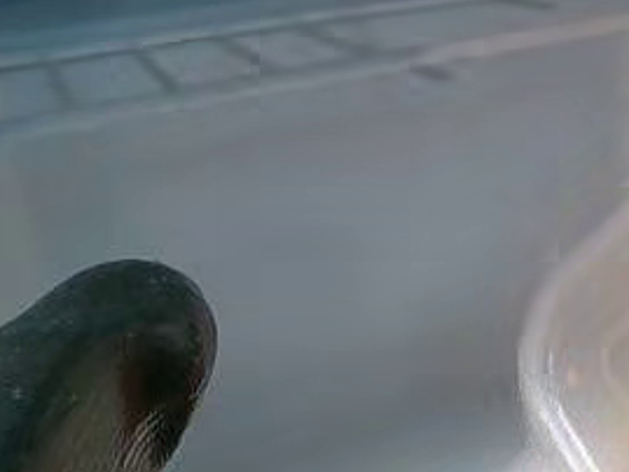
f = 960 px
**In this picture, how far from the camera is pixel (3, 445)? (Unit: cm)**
6.6 cm.

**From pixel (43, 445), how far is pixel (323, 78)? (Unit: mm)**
239 mm.

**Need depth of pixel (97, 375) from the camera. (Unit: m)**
0.078 m.

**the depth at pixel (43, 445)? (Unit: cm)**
6.8 cm.

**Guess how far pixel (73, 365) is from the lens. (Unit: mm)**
76 mm.

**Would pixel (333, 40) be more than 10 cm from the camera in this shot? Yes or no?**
Yes.

